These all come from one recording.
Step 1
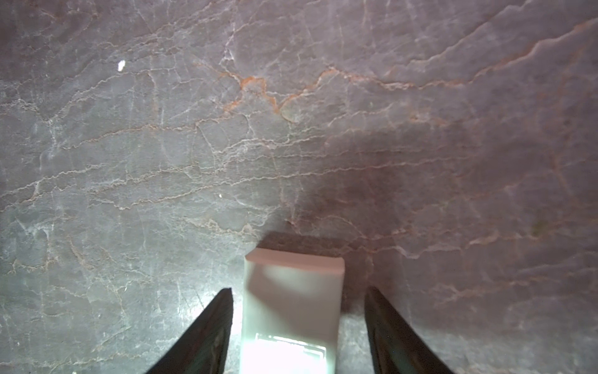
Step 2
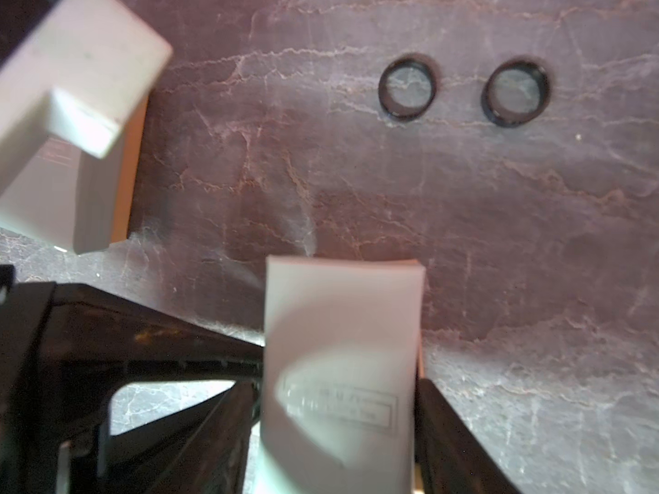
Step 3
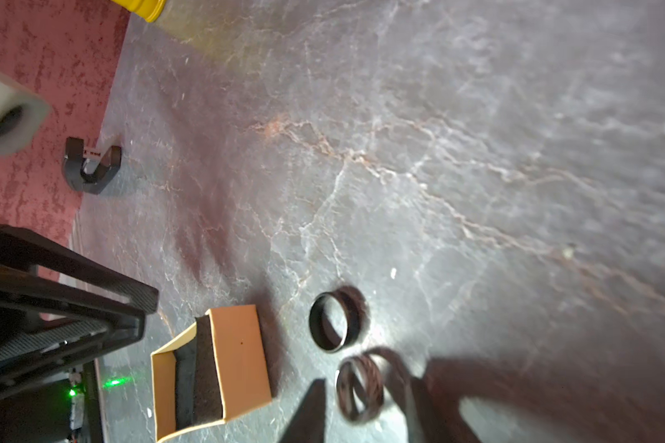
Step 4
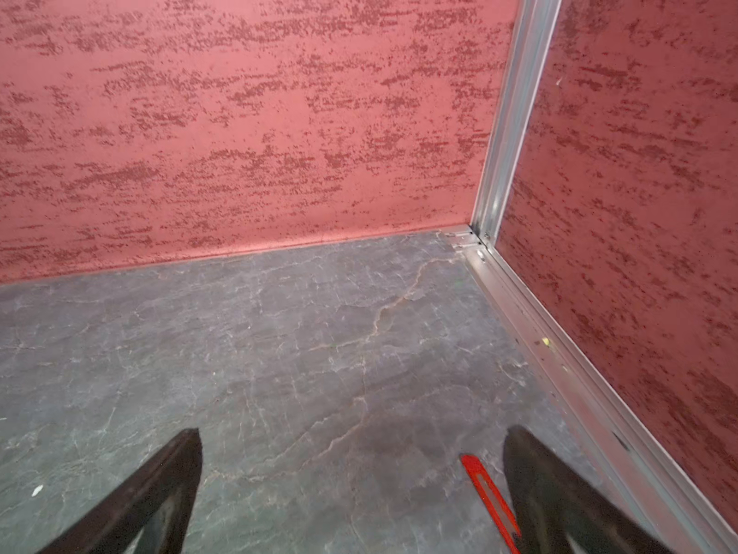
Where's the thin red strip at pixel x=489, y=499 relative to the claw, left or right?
right
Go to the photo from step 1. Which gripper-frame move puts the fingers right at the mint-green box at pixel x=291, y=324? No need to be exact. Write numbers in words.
left by zero centimetres, down by two centimetres, forward by zero centimetres
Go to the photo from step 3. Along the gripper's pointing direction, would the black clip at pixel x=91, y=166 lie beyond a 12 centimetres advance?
yes
